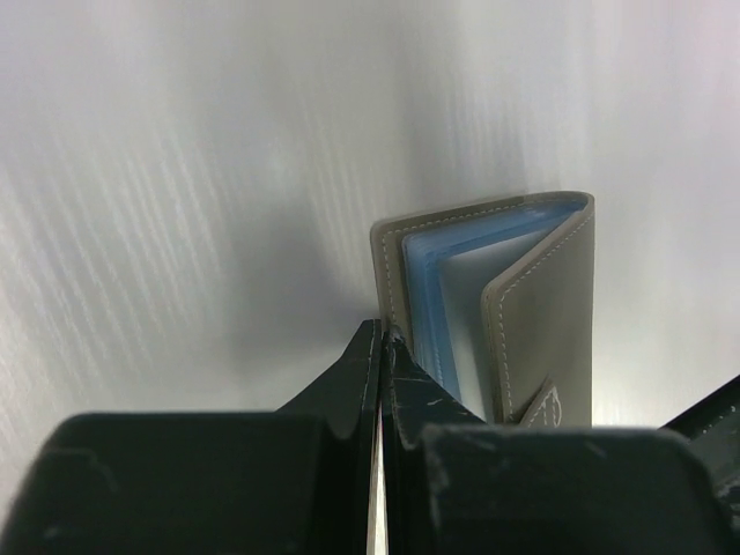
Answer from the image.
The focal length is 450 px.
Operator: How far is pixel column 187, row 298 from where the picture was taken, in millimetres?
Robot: 122 mm.
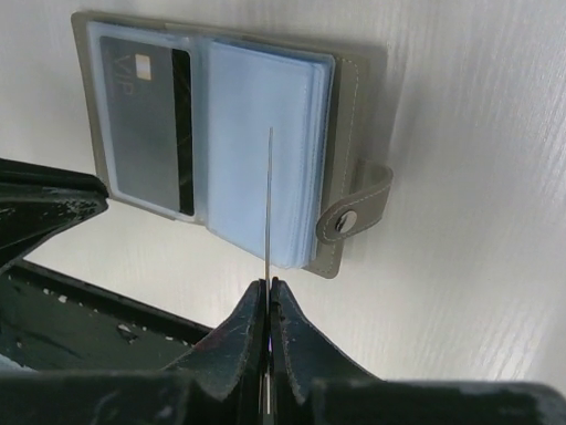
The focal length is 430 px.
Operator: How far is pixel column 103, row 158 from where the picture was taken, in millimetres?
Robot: 257 mm.
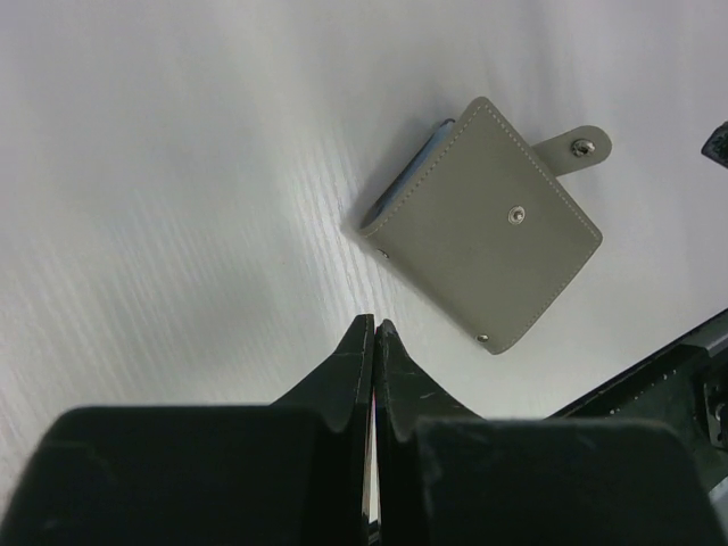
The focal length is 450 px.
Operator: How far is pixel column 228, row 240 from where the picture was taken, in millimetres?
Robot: 182 mm.
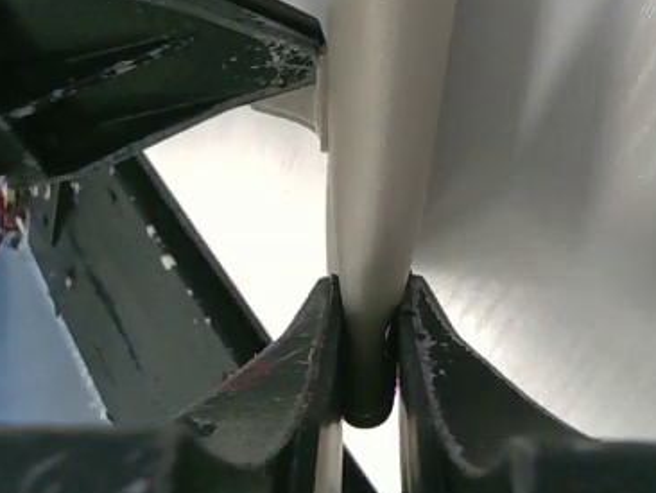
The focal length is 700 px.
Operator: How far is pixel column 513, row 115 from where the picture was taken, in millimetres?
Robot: 150 mm.
